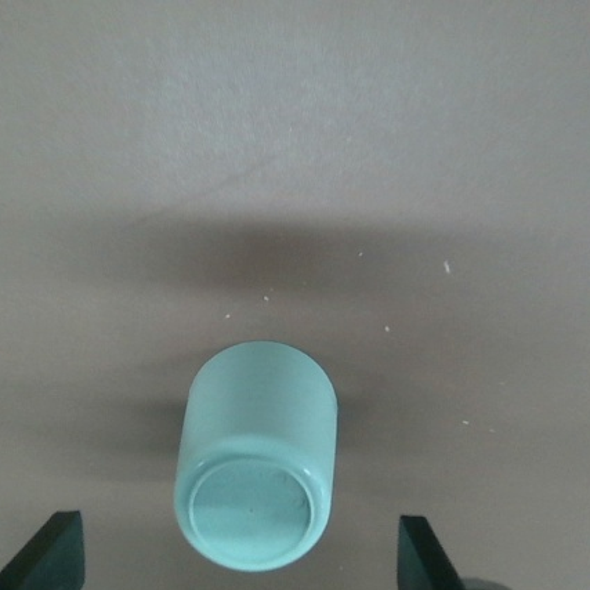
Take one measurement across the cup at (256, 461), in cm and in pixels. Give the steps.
Physical size ≈ 10.2 cm
Edges: (245, 571), (268, 342)
Size in the image = √((268 - 245)² + (571 - 342)²) = 230 px
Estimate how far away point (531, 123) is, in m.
0.229
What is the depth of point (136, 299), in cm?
25.3
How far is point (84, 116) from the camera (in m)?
0.230
